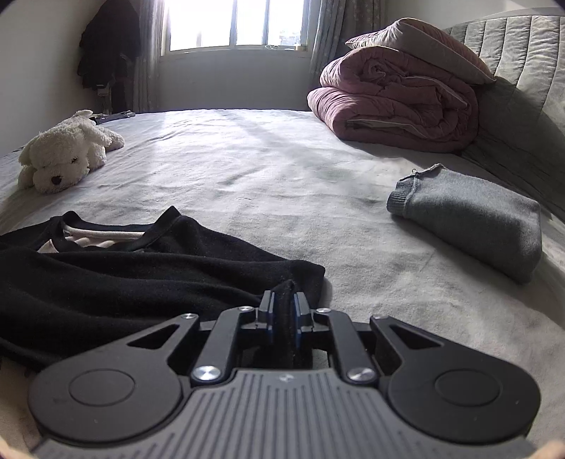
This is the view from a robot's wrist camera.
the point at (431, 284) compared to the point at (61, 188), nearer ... the point at (431, 284)
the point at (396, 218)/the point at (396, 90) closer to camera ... the point at (396, 218)
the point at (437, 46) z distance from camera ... 51.4 centimetres
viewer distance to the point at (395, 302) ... 17.9 centimetres
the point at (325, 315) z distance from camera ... 9.6 centimetres
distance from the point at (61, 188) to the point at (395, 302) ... 49.6 centimetres
